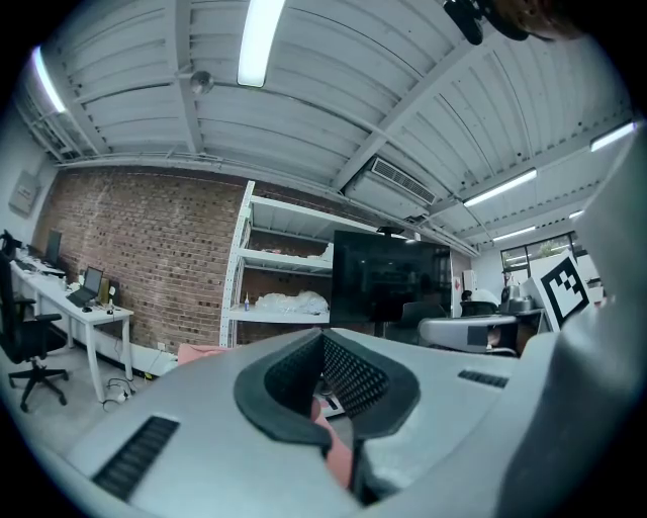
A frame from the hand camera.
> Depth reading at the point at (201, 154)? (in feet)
4.5 ft
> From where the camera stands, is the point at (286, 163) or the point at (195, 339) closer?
the point at (195, 339)
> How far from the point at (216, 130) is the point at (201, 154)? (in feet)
1.1 ft
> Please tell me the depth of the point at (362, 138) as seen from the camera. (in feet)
4.9 ft
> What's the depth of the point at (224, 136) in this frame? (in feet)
4.6 ft
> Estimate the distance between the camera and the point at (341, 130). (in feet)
4.7 ft
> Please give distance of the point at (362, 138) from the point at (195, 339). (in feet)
9.4 ft
